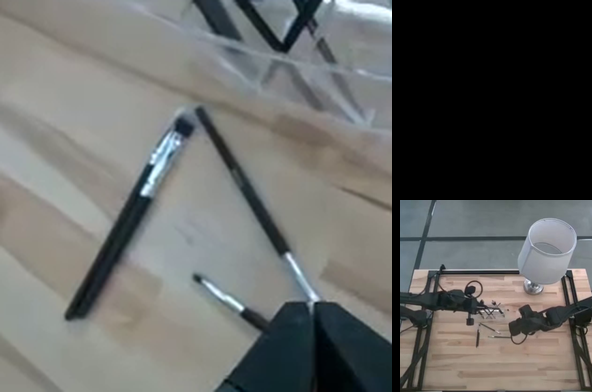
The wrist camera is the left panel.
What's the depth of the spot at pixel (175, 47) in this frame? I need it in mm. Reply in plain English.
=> From where the picture was taken, the spot at pixel (175, 47) is about 377 millimeters away.
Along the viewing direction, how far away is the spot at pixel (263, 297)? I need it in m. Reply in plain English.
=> The distance from the camera to the spot at pixel (263, 297) is 0.30 meters.
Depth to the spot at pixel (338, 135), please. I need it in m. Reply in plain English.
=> The depth of the spot at pixel (338, 135) is 0.30 meters.
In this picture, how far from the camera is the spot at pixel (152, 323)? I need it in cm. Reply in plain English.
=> Seen from the camera, the spot at pixel (152, 323) lies at a depth of 34 centimeters.
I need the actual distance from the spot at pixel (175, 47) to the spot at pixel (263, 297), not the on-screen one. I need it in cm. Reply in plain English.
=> Taking depth into account, the spot at pixel (175, 47) and the spot at pixel (263, 297) are 17 centimeters apart.
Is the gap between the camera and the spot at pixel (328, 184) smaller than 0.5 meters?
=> Yes
